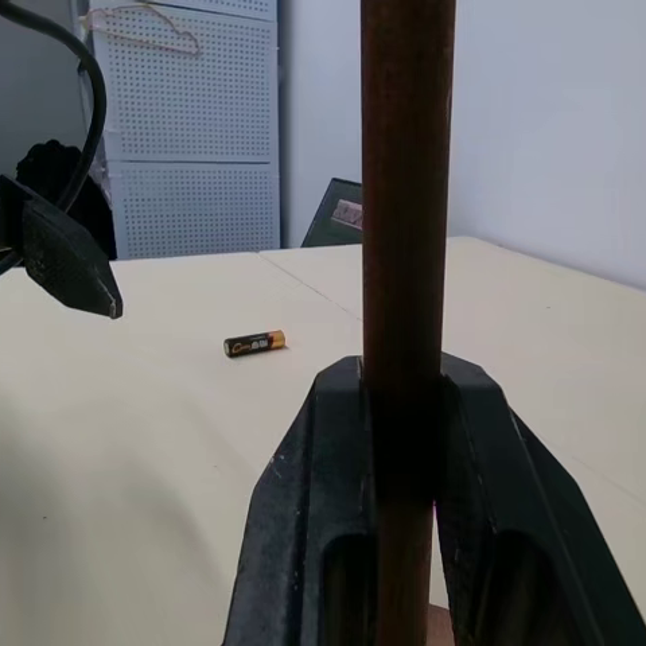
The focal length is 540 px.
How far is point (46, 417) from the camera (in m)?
0.33
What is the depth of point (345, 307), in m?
0.56
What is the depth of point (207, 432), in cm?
32.8
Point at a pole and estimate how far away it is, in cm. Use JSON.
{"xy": [407, 34], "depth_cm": 6.8}
